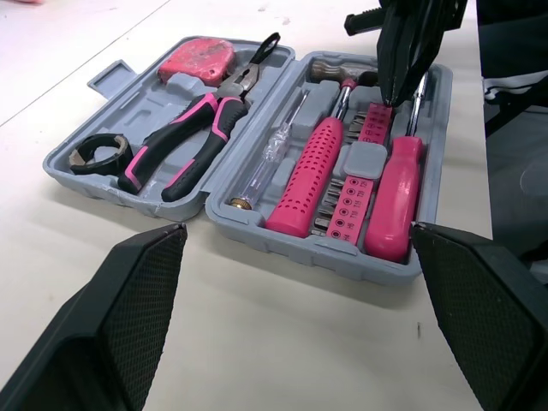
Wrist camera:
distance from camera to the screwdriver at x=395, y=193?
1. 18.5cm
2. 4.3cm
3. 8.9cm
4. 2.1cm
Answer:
1.
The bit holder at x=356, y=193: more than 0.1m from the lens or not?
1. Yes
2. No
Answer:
1.
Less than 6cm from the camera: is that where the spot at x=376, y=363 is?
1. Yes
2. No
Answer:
2.
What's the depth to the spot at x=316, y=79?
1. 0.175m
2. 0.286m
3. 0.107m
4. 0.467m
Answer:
2.
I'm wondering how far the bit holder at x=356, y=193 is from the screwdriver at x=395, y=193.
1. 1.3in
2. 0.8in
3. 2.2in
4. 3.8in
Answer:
2.
